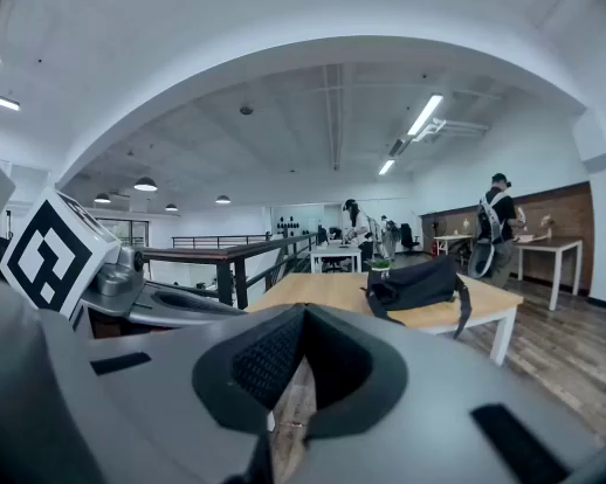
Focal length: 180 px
From where the camera stands, is pixel (314, 199) or pixel (418, 97) closer? pixel (418, 97)
Can you tell how far pixel (296, 194) is from the camera? In metres, please. Round it. Leave out the unit. 5.7
i need the depth for pixel (242, 146)
In metres, please. Round it. Leave out the unit. 4.4
